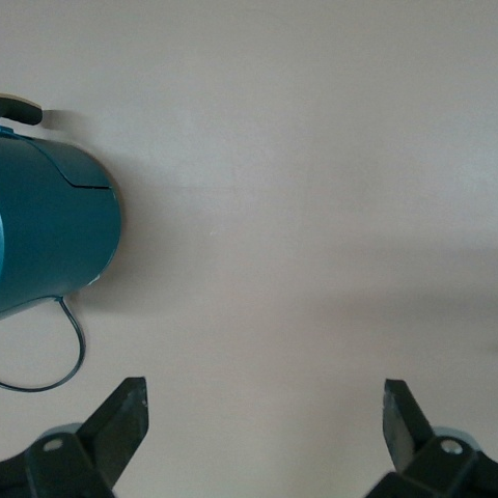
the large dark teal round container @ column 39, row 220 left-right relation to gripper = left
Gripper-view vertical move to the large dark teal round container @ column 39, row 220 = up
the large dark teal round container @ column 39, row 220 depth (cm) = 41.1
